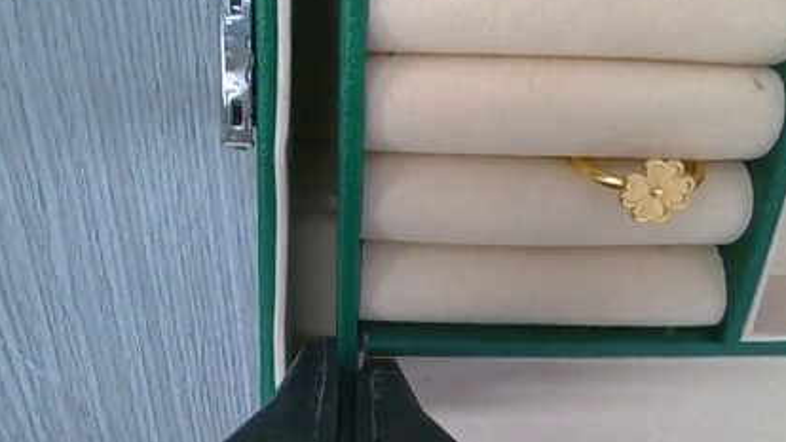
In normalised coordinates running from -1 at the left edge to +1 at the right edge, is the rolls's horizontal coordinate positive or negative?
Positive.
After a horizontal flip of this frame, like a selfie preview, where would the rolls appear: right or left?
Left.
